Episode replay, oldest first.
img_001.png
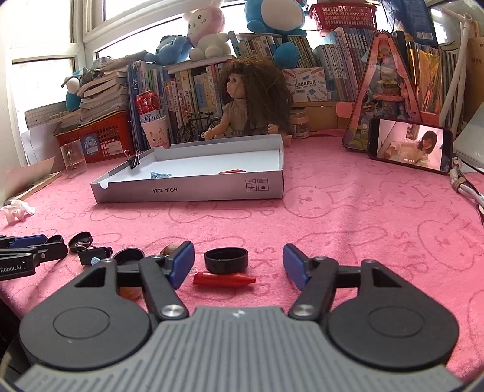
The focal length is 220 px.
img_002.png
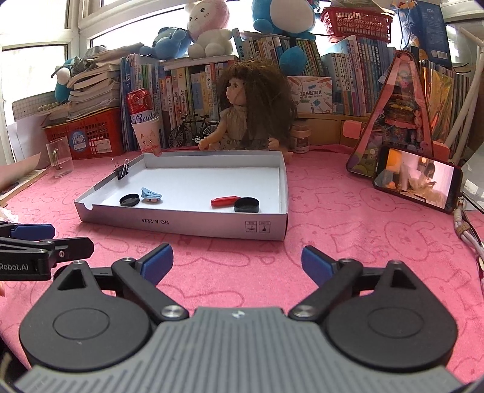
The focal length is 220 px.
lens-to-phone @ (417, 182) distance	289 mm.
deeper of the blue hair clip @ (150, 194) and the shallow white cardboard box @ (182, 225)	The blue hair clip.
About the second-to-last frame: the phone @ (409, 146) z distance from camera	305 mm.
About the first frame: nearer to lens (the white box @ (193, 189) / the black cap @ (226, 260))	The black cap.
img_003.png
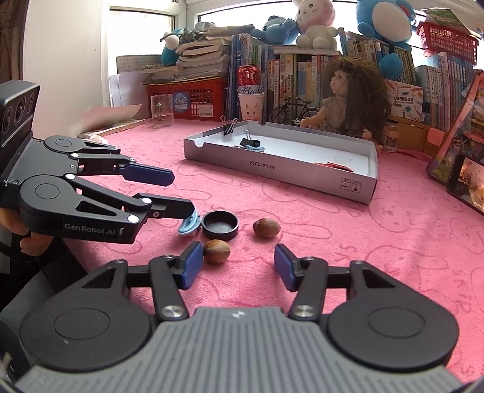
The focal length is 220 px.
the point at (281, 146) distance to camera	453 mm.
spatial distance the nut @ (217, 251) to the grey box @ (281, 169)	164 mm.
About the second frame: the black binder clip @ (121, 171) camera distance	388 mm.
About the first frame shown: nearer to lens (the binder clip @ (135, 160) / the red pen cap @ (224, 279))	The red pen cap.
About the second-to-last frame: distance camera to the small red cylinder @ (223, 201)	313 mm.
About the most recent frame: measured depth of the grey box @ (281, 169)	293 mm.
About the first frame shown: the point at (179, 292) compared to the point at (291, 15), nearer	The point at (179, 292).
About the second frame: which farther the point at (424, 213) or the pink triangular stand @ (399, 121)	The pink triangular stand @ (399, 121).
